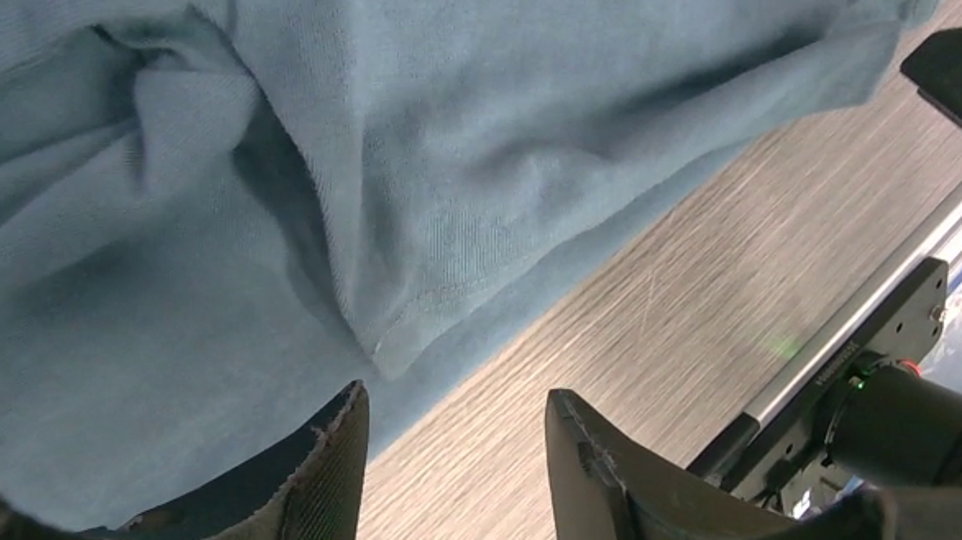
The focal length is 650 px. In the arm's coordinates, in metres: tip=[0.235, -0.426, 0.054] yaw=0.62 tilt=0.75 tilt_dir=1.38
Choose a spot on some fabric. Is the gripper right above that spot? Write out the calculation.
Fabric: at (271, 163)
Going straight down, the gripper lands at: (408, 358)
Error right in the picture ~ -0.029 m
Error up in the picture ~ 0.052 m
Picture right, in the arm's axes = (cos(yaw), sin(yaw)) = (cos(0.62), sin(0.62)) = (0.814, 0.581)
Picture up, in the arm's axes = (-sin(yaw), cos(yaw)) = (-0.581, 0.814)
Move = error right * picture right + error up * picture up = -0.029 * (0.814, 0.581) + 0.052 * (-0.581, 0.814) = (-0.054, 0.025) m
Goal = tip + move = (0.235, -0.426) + (-0.054, 0.025) = (0.181, -0.401) m
Distance to move = sqrt((-0.054)**2 + 0.025**2) = 0.060 m
Lined up (within 0.02 m)? 0.060 >= 0.02, so no
